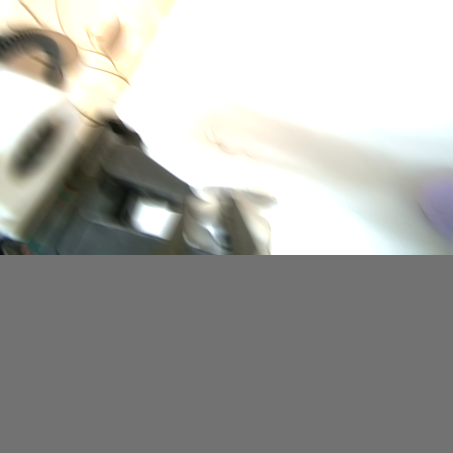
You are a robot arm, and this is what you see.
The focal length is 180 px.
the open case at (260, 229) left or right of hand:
right
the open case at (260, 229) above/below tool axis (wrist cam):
1.2 centimetres down
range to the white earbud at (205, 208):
9.2 centimetres
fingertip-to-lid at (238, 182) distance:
2.2 centimetres
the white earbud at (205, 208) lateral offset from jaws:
0.1 centimetres to the right
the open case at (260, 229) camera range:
9.7 centimetres
